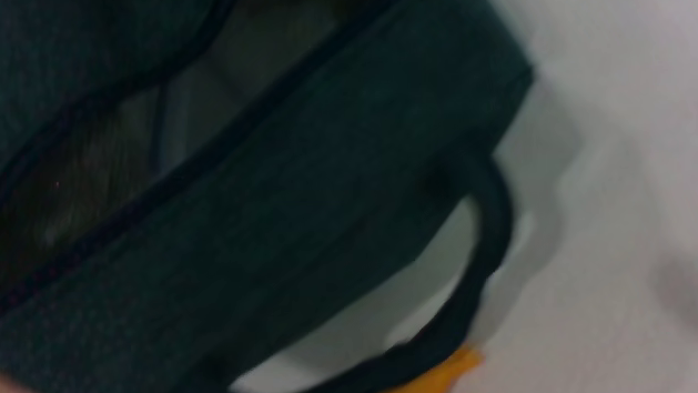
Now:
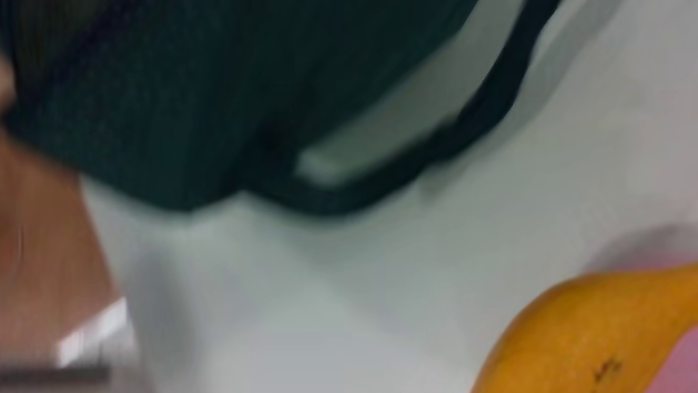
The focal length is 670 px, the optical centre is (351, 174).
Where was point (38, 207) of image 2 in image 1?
out of view
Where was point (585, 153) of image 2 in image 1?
[533, 389]
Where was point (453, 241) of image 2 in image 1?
out of view
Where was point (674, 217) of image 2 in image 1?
out of view
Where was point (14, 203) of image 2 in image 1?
out of view
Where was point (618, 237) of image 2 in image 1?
out of view
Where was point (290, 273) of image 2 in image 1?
out of view
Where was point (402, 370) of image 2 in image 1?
out of view
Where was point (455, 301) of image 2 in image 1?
out of view
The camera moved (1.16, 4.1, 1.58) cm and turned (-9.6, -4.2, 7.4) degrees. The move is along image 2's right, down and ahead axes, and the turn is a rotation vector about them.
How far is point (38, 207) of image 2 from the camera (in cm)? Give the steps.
In image 1: out of view, so can't triangulate
Depth by eye ≈ 119.3 cm
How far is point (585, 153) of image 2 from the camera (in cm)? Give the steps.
In image 1: (533, 389)
Lens distortion: small
Corrected for the turn = (533, 389) rotated by (9.6, 4.2, -7.4) degrees = (598, 247)
Parallax in y = 247 − 153 = 94 px
Pixels from centre = 247 − 174 = 73 px
Depth = (focal length × move down − pixels from centre × move ahead) ÷ parallax = (670 × 4.1 − 73 × 1.58) ÷ 94 = (2747 − 115.34) ÷ 94 = 2631.66 ÷ 94 = 28.0 cm
